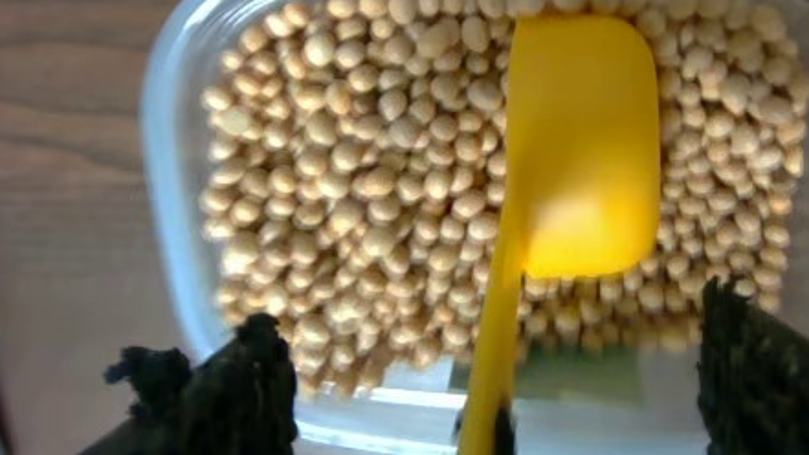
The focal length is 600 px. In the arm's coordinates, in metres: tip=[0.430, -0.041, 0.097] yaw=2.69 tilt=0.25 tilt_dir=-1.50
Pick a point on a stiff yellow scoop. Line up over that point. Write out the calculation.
Stiff yellow scoop: pixel (580, 213)
Spot straight below the gripper: (501, 252)
Error right in the picture: about 0.018 m
Error up in the picture: about 0.015 m
Picture right, in the arm's axes = (cos(yaw), sin(yaw)) = (cos(2.69), sin(2.69)) = (-0.900, 0.436)
Picture up, in the arm's axes = (-sin(yaw), cos(yaw)) = (-0.436, -0.900)
Move = error right * picture right + error up * picture up = 0.018 * (-0.900, 0.436) + 0.015 * (-0.436, -0.900) = (-0.023, -0.006) m
Goal = tip + move = (0.430, -0.041) + (-0.023, -0.006) = (0.407, -0.047) m
Length of the move = sqrt((-0.023)^2 + (-0.006)^2) = 0.024 m
Lined up already (within 0.02 m)? 0.024 >= 0.02, so no
